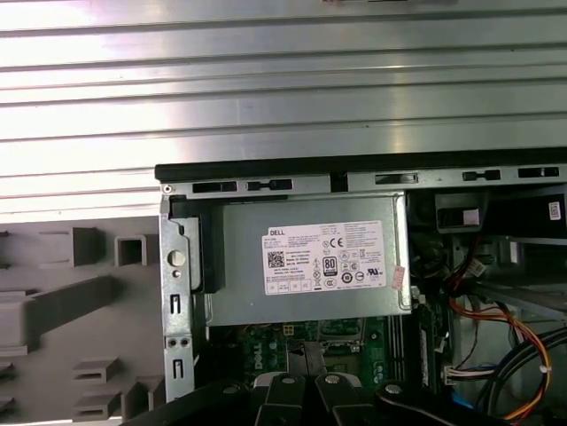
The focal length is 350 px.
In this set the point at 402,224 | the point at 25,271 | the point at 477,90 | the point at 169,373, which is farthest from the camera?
the point at 477,90

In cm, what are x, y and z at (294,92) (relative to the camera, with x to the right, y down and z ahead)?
(1.2, -13.8, 38.9)

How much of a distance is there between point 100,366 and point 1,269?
14.9 centimetres

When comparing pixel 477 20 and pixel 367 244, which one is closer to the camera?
pixel 367 244

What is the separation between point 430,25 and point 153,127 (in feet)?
1.091

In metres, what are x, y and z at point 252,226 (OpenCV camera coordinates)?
(-0.020, 0.006, 0.222)

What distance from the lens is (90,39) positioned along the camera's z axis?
1.265 ft

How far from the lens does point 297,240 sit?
0.732 ft

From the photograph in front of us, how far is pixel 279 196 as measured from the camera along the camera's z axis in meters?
0.216

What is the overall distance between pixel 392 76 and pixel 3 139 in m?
0.436

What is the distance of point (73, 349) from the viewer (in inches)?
14.42

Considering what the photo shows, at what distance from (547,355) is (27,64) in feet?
1.907

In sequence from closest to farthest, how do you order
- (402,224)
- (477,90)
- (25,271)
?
(402,224) → (25,271) → (477,90)

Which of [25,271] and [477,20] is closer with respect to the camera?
[25,271]

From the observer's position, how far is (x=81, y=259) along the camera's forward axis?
34.5 centimetres

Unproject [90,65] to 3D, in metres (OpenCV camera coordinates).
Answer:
(-0.214, -0.168, 0.385)

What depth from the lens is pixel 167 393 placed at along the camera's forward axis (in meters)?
0.202

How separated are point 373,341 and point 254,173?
242mm

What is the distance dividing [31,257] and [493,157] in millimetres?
435

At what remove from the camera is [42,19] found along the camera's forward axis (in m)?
0.385

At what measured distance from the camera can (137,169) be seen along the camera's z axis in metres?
0.382

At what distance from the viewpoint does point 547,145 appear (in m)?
0.393

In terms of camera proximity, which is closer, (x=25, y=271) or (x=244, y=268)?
(x=244, y=268)
